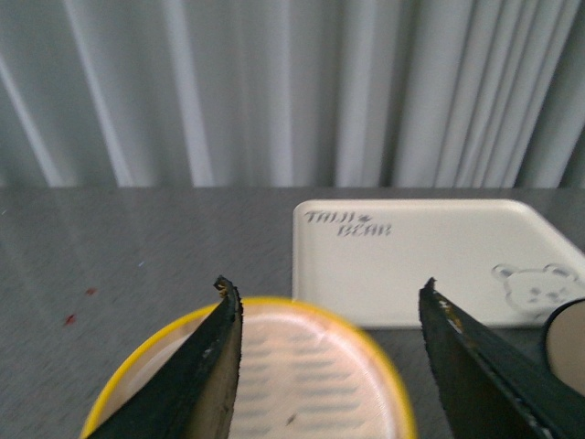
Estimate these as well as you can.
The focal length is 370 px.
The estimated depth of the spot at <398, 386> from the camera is 27 centimeters.
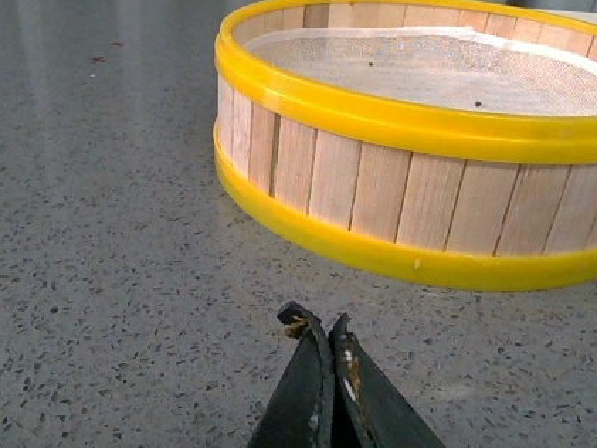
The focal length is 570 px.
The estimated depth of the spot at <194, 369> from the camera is 17 centimeters.
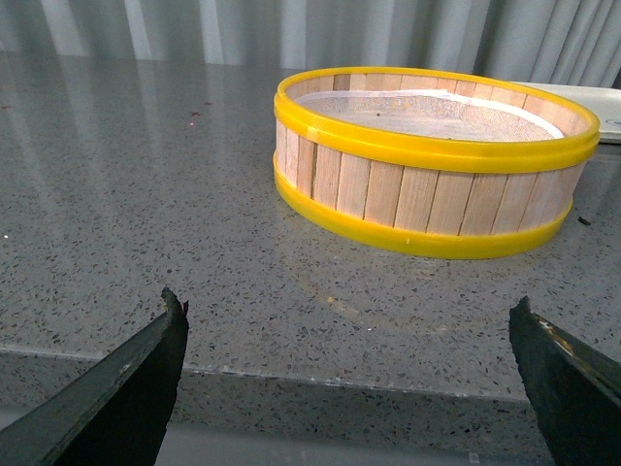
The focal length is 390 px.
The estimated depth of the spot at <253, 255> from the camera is 21 centimeters.
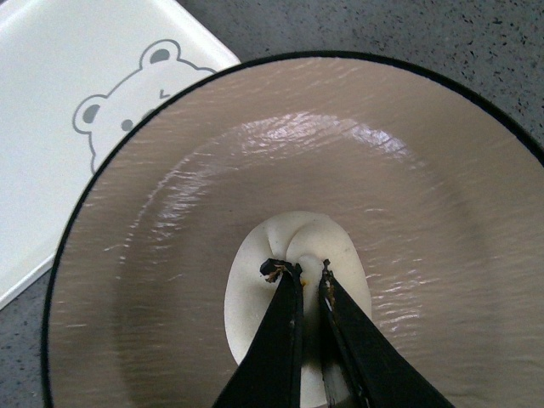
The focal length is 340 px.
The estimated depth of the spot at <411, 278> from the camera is 14 centimeters.
